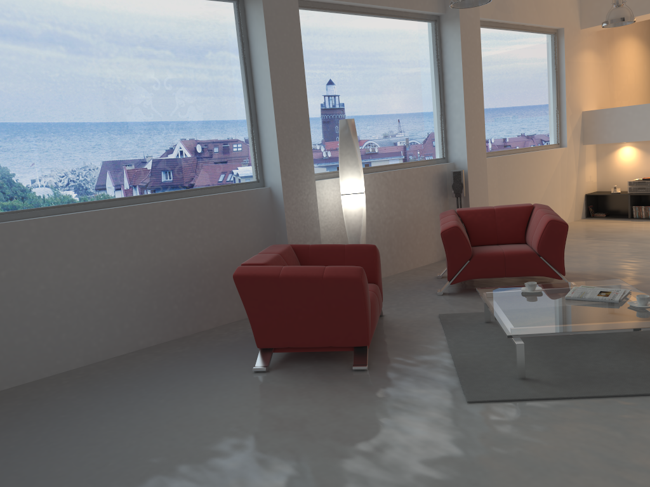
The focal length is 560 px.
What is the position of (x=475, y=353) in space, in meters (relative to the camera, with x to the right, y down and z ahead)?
(1.04, 0.76, 3.90)

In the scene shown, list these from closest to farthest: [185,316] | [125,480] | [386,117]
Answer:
[125,480] < [185,316] < [386,117]

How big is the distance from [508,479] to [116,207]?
11.7 ft

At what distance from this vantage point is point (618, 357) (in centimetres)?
360

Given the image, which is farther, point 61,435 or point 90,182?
point 90,182

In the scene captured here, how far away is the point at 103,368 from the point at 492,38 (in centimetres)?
641

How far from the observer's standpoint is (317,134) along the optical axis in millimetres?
5897

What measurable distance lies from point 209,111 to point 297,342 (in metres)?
2.37

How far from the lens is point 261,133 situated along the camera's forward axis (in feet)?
17.7

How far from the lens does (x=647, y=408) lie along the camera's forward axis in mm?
2952

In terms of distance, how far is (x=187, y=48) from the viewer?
16.2 ft

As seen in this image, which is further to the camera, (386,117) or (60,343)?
(386,117)

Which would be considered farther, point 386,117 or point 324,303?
point 386,117

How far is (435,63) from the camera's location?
6.97 meters

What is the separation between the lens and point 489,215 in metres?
5.92

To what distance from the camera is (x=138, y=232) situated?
465cm

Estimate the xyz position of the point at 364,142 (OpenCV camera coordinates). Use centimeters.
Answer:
(44, -113, 632)

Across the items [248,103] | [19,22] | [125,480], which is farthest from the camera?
[248,103]

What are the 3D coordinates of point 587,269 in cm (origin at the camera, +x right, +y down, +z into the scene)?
(277, 28, 595)

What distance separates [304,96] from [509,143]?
3930 millimetres

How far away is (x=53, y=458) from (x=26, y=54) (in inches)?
114

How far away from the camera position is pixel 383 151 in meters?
6.51

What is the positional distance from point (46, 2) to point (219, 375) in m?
3.06
